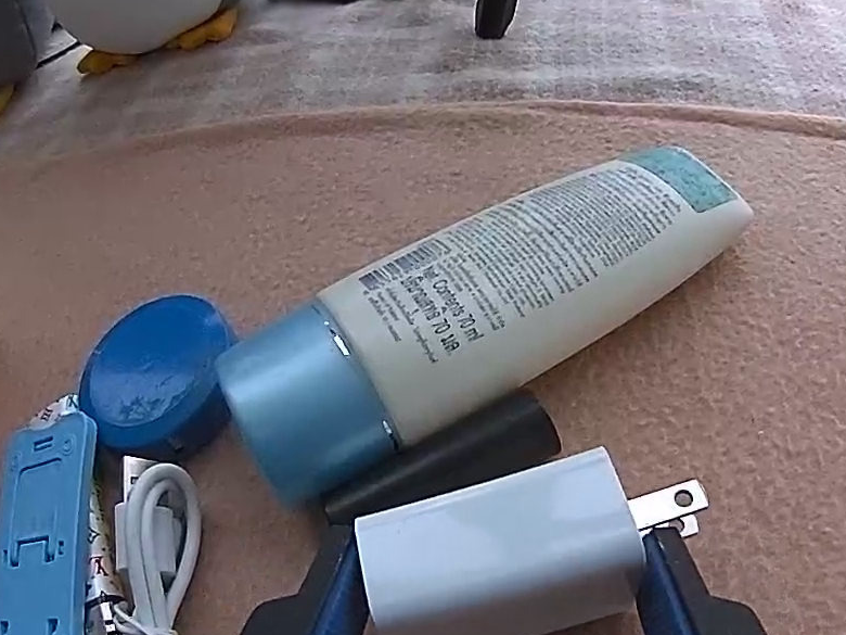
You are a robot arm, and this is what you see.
After rotating the image 180 degrees, does the blue cap @ (308, 411) appear to the left of the white charger plug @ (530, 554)?
no
If a cloth is pulled across the picture starting from the left edge, which gets covered first: the blue cap @ (308, 411) or the white charger plug?
the blue cap
Working up from the photo's lower edge, would the white charger plug be met sooner than the blue cap @ (308, 411)?
yes
To crop the white charger plug out of the photo while keeping the blue cap @ (308, 411), which edge should you trim from: top or bottom?
bottom
